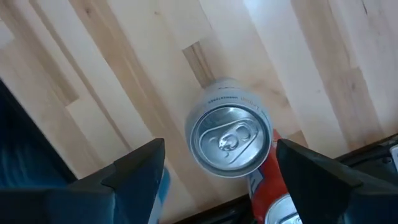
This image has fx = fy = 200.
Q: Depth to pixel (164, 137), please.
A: About 26.7 centimetres from the camera.
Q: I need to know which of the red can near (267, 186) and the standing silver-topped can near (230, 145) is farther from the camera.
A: Probably the red can.
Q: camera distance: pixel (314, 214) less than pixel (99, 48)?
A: yes
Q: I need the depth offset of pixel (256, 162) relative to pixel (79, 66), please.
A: Around -11.7 centimetres, I think.
